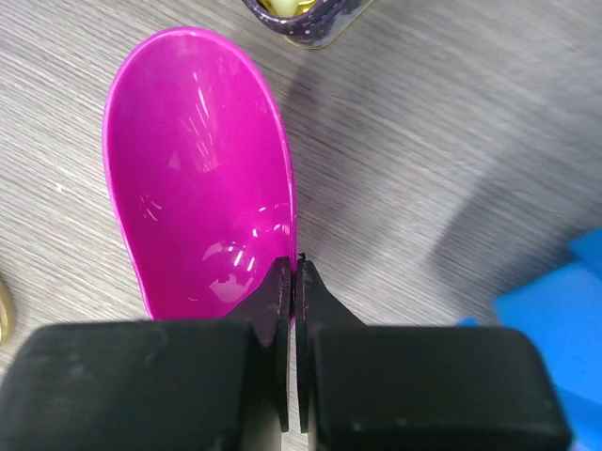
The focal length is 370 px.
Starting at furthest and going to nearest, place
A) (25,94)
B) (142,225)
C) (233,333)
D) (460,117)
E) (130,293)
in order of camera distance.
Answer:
(130,293) → (25,94) → (460,117) → (142,225) → (233,333)

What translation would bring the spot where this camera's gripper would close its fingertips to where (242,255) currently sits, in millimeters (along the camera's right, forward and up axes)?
(-23, 6, 5)

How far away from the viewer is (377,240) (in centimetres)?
17.6

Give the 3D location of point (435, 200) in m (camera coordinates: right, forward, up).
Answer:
(0.060, 0.166, 0.011)

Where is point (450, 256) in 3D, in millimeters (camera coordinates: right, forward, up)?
(70, 173, -15)

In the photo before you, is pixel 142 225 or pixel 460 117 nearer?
pixel 142 225

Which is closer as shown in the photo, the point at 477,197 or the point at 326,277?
the point at 477,197

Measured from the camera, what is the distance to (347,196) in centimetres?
17.1

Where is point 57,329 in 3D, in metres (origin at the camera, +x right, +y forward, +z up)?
(-0.023, 0.034, -0.010)

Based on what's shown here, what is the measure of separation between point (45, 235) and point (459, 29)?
0.745ft

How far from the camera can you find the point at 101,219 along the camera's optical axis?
193 mm

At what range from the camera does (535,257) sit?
168mm

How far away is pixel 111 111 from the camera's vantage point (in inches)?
3.93

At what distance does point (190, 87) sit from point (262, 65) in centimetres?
6.0

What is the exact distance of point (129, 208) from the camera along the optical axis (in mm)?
122

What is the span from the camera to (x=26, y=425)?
2.9 centimetres

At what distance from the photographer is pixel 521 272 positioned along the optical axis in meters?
0.171

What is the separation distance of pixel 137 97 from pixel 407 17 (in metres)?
0.108

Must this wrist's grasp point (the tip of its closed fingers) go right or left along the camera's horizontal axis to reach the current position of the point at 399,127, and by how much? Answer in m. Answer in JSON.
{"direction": "right", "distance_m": 0.044}

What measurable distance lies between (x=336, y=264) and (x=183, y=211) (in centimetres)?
7.9

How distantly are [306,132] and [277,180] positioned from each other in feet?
0.148

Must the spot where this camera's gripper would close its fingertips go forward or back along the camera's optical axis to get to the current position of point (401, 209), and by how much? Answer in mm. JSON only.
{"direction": "forward", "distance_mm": 20}

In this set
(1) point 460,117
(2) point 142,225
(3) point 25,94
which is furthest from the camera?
(3) point 25,94

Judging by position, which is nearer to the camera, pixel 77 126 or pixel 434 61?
pixel 434 61

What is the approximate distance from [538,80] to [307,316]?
13.5 centimetres

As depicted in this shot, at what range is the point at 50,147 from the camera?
0.603 feet

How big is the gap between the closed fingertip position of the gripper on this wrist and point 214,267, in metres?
0.034
